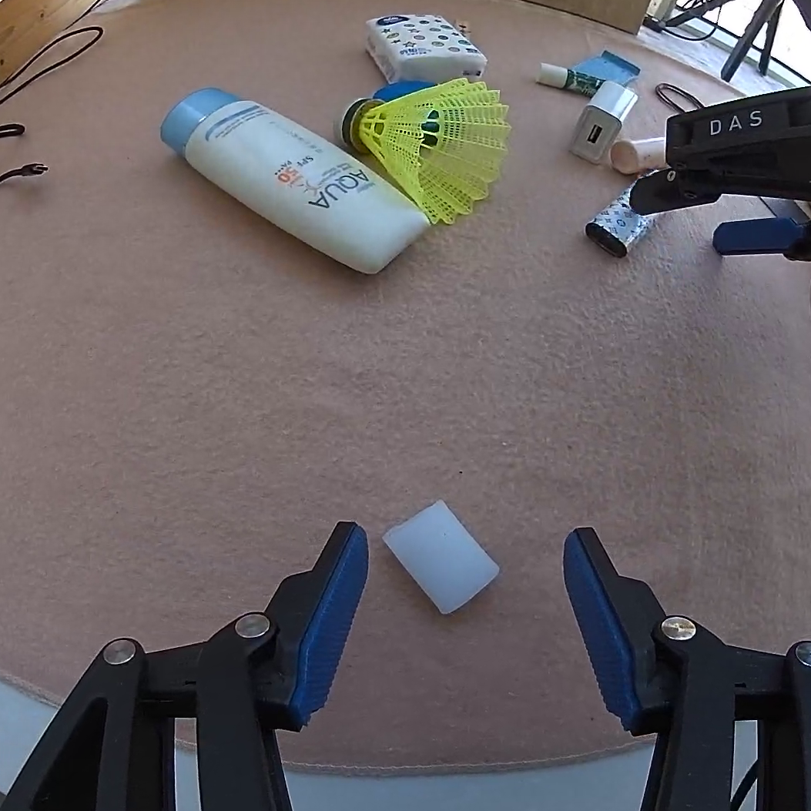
Input: To grasp the white eraser-like block at (x=430, y=545), what opening width is needed? Reply in plain English.
Output: The white eraser-like block at (x=430, y=545) measures 2.1 centimeters across.
Input: Compute the real length of the white eraser-like block at (x=430, y=545). Reply in plain English.
Output: Measured end to end, the white eraser-like block at (x=430, y=545) is approximately 3.0 centimeters.
Input: The blue lid at (x=199, y=104) or the small white cap at (x=554, y=76), farther from camera? Reply in plain English.
Output: Seen from the camera, of the blue lid at (x=199, y=104) and the small white cap at (x=554, y=76) the further one is the small white cap.
